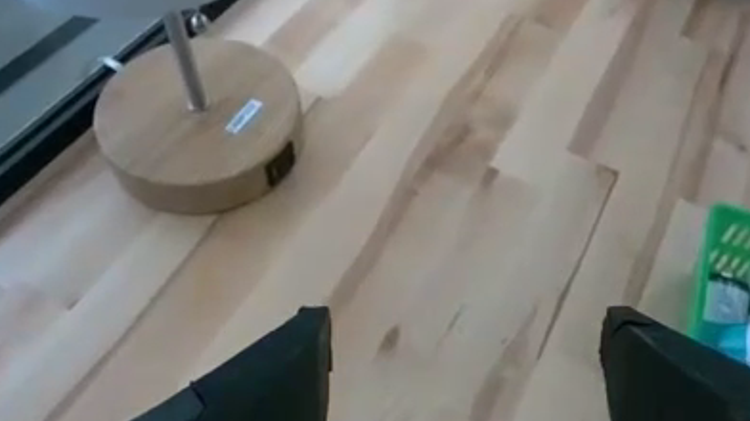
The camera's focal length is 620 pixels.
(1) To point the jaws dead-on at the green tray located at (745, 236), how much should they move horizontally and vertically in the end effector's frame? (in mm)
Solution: 194 millimetres right, 82 millimetres down
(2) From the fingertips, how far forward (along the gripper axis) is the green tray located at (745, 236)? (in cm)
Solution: 25.9 centimetres
